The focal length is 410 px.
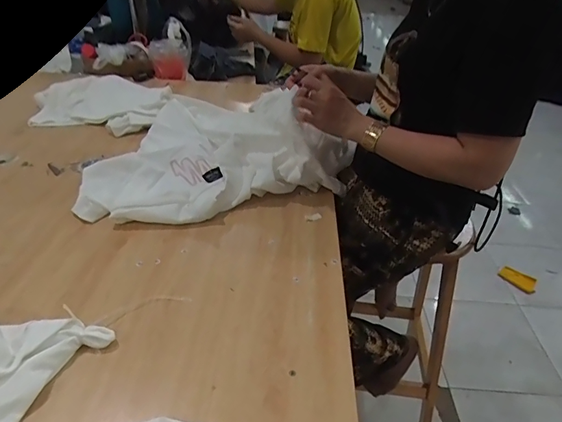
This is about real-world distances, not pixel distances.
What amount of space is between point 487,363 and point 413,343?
1.908 ft

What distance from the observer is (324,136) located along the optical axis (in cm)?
74.9

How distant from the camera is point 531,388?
1.329 m

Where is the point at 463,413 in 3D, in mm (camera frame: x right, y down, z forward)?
(564, 626, 1254)

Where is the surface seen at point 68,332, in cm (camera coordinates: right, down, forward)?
(-24.9, 14.2, 47.6)

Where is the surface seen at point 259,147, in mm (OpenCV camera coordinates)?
(-41, -122, 783)

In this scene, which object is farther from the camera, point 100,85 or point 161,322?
point 100,85

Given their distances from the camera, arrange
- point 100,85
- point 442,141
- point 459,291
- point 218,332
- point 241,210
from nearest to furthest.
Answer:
point 218,332 < point 442,141 < point 241,210 < point 100,85 < point 459,291

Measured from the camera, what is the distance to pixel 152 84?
4.359 feet

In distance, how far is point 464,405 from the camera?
1277 mm

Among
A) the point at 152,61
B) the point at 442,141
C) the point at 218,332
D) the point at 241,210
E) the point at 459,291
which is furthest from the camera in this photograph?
the point at 459,291

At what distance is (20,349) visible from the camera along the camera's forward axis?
17.47 inches

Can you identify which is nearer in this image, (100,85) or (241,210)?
(241,210)

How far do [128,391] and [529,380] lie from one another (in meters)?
1.396

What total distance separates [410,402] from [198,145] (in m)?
0.934

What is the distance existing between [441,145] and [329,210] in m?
0.225

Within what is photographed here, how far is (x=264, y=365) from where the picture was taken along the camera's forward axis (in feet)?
1.569

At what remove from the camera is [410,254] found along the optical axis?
2.417ft

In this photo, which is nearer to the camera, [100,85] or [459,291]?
[100,85]

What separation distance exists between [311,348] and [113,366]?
234 millimetres

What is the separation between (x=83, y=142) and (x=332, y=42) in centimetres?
95.8

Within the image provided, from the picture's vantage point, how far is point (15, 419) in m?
0.408

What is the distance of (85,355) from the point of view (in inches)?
18.78
